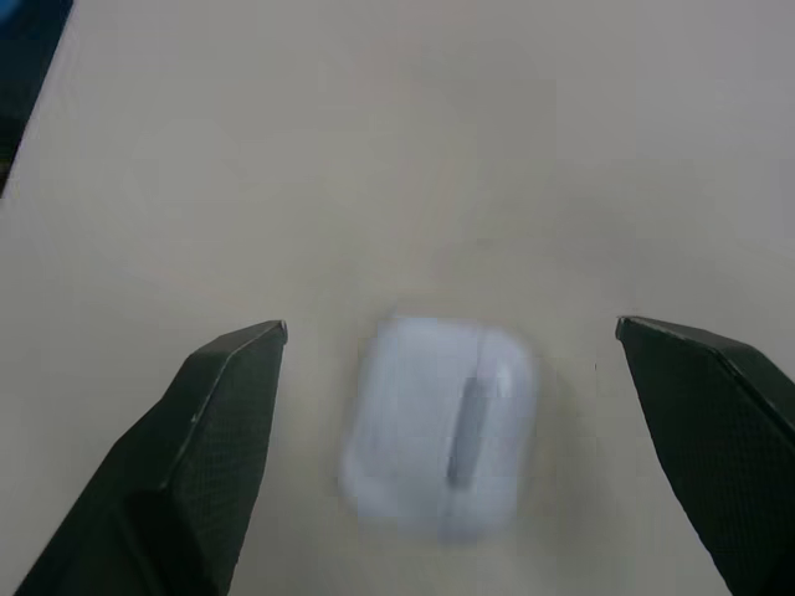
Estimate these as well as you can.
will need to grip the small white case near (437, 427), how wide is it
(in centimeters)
3.8 centimeters
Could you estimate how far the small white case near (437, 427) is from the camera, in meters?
0.103 meters
